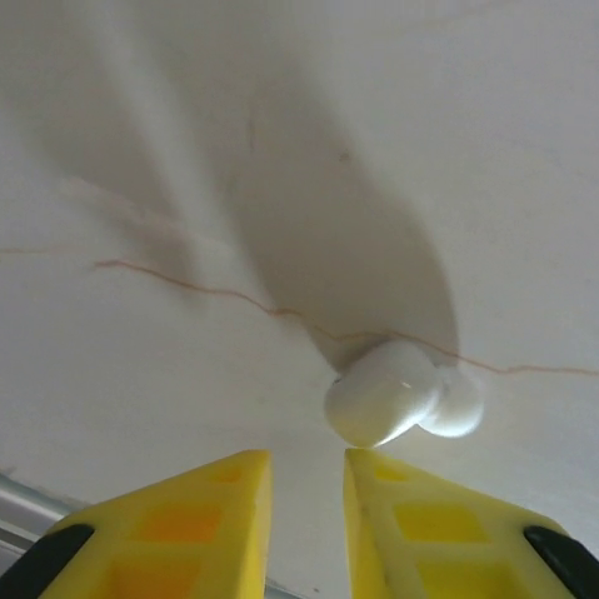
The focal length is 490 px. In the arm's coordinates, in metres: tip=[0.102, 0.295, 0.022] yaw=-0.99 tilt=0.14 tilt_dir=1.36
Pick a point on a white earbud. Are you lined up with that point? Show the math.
White earbud: pixel (402, 397)
Going straight down, the gripper lands at: (313, 440)
Offset right in the picture ≈ 0.016 m
Offset up in the picture ≈ 0.017 m
Picture right, in the arm's axes = (cos(yaw), sin(yaw)) = (cos(-0.99), sin(-0.99)) = (0.549, -0.836)
Picture up, in the arm's axes = (-sin(yaw), cos(yaw)) = (0.836, 0.549)
Move = offset right · picture right + offset up · picture up = 0.016 · (0.549, -0.836) + 0.017 · (0.836, 0.549) = (0.023, -0.004) m
Goal = tip + move = (0.102, 0.295) + (0.023, -0.004) = (0.125, 0.291) m
Length of the move = √(0.023² + (-0.004)²) = 0.023 m
Lined up (within 0.02 m)? 0.023 ≥ 0.02, so no
